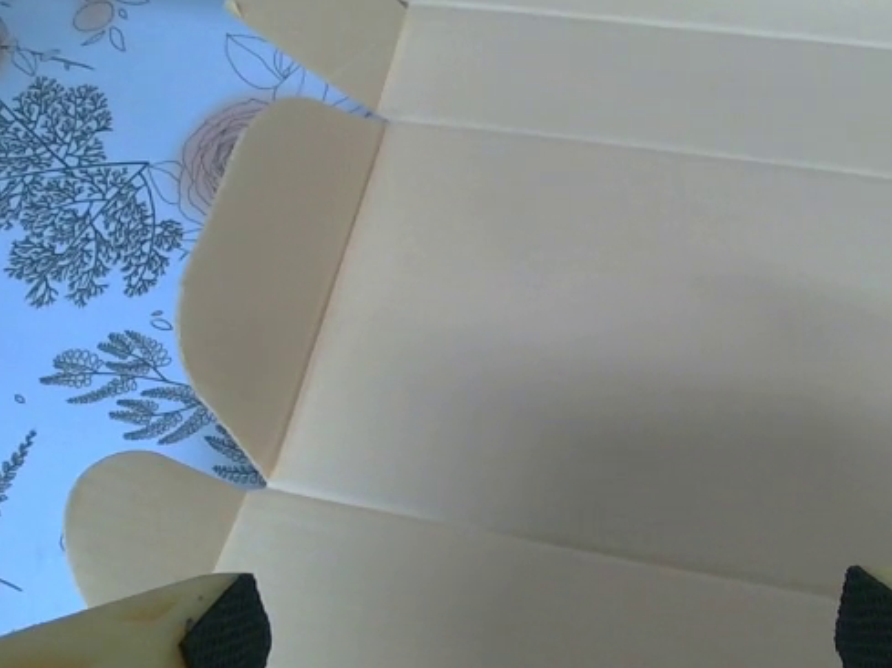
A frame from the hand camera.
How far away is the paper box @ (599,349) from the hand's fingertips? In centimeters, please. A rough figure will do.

8 cm

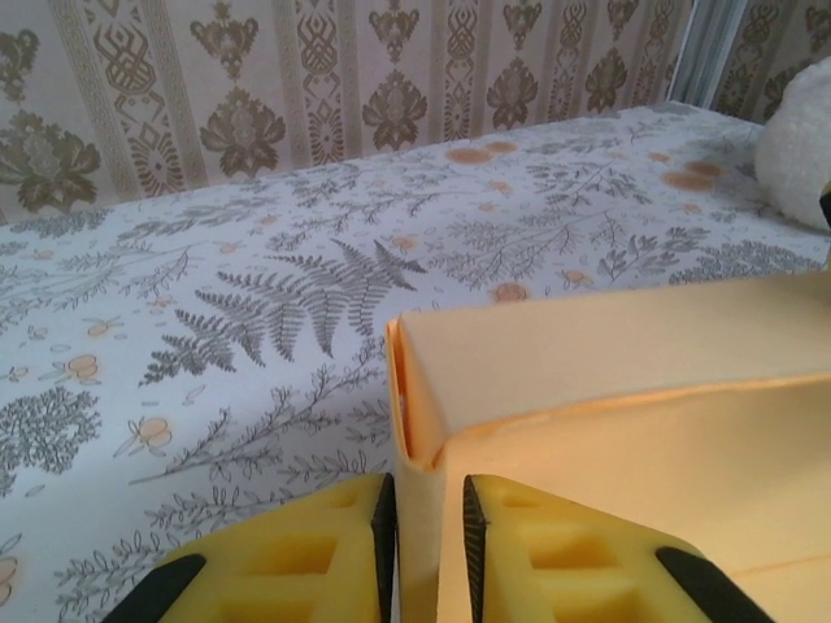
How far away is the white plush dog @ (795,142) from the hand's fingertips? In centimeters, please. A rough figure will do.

37 cm

